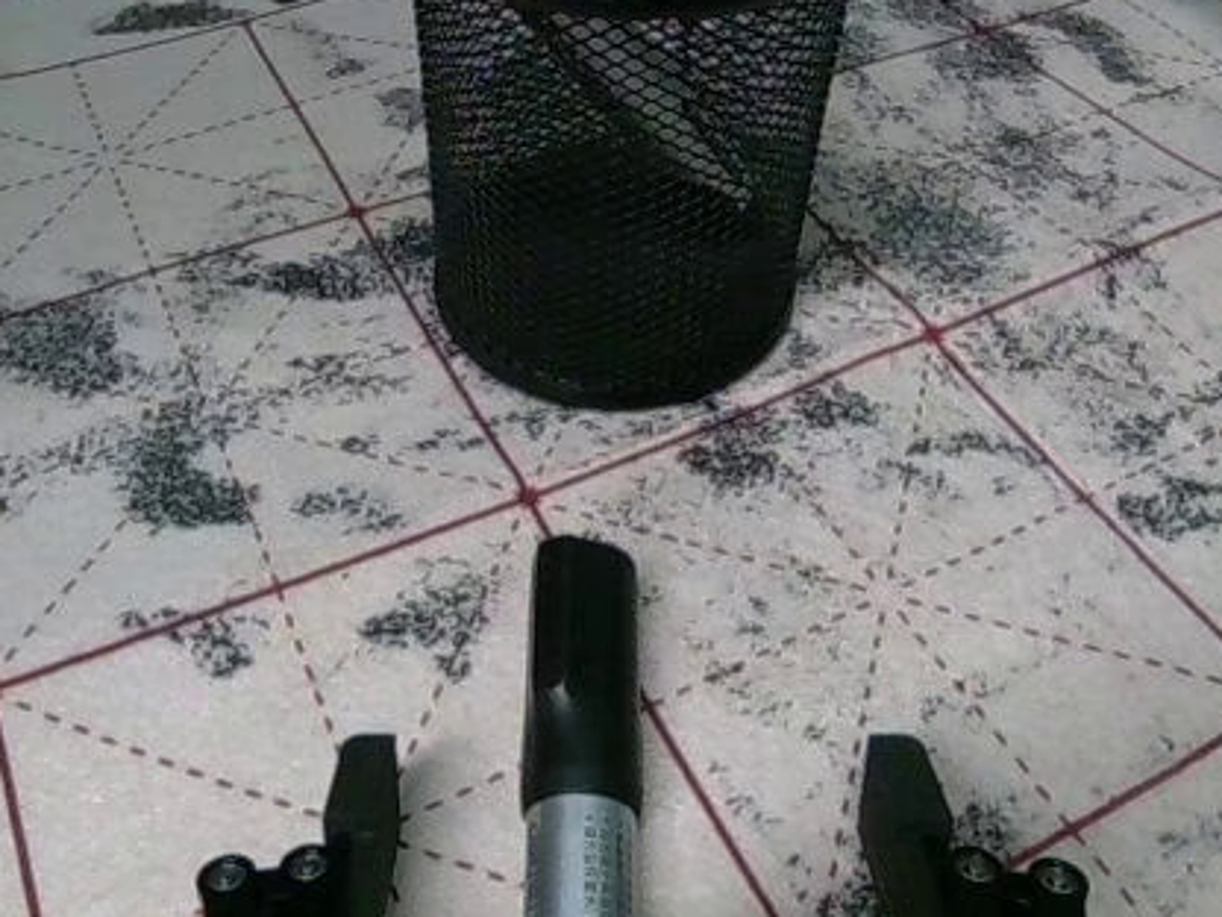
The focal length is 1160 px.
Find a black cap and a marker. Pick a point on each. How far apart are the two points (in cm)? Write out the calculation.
Black cap: pixel (580, 677), depth: about 18.3 cm
Marker: pixel (580, 786), depth: about 17.3 cm
Offset in the image plane: about 1.4 cm
Depth offset = 18.3 - 17.3 = 1.0 cm
Distance = sqrt(offset in the image plane^2 + depth offset^2) = sqrt(1.4^2 + 1.0^2) = 1.7 cm
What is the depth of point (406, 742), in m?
0.193
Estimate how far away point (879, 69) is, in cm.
33.3
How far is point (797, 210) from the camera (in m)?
0.235
